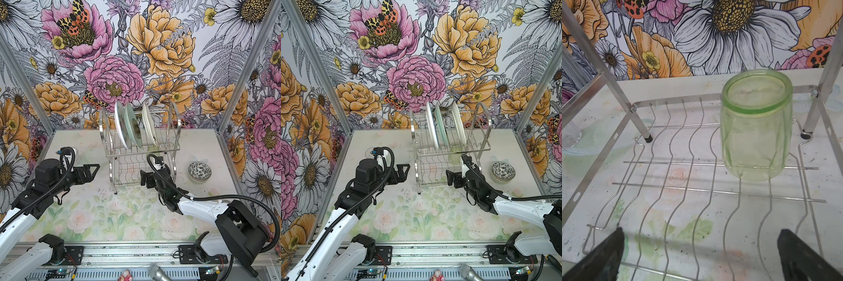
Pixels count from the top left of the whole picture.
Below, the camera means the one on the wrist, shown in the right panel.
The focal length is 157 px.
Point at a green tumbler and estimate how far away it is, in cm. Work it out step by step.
Location: (755, 131)
Edge pixels: (720, 124), (792, 126)
Size in pixels = sqrt((792 - 720)**2 + (126 - 124)**2) = 72 px
Physical size ~ 6.9 cm
Distance = focal length * physical size / size in pixels = 157 * 6.9 / 72 = 15.0 cm
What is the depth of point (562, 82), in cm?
61.3
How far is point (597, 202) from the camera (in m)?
0.287
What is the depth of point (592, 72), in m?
0.644
